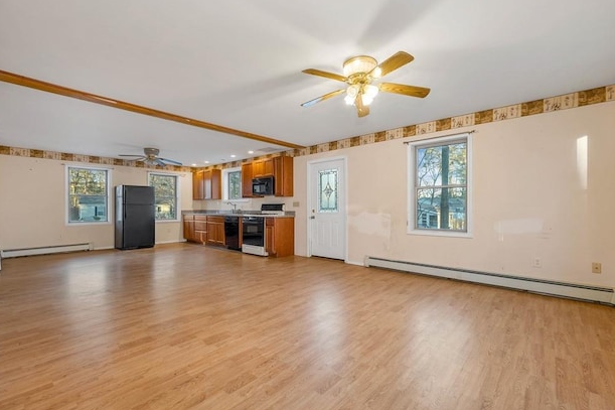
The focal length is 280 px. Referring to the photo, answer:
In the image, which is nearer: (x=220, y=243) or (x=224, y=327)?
(x=224, y=327)

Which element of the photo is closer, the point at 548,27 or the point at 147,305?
the point at 548,27

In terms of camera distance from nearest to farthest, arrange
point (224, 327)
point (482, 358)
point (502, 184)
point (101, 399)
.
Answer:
point (101, 399) → point (482, 358) → point (224, 327) → point (502, 184)

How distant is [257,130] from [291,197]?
2.05 metres

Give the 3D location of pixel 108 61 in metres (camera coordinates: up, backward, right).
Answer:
(1.26, -2.49, -1.75)

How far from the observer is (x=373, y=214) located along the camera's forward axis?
16.3 ft

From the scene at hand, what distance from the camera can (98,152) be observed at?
6551mm

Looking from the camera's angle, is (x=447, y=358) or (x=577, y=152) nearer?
(x=447, y=358)

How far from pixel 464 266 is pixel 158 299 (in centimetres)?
403

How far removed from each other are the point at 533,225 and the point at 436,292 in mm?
1473

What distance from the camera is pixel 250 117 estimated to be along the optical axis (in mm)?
4072

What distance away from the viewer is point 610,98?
3.02 m

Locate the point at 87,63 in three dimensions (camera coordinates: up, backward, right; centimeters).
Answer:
(126, -252, -196)

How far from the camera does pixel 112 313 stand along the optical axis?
2.84 metres

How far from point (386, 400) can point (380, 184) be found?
12.1ft

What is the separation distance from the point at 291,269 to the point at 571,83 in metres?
4.32

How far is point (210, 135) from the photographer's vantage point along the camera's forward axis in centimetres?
508

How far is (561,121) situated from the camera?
129 inches

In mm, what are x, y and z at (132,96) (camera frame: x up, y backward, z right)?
(1259, -3269, -2023)

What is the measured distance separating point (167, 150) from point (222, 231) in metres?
2.33

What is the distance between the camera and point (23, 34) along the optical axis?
209 centimetres

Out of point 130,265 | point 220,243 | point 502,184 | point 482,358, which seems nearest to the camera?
point 482,358

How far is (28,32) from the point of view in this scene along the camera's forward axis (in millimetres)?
2062
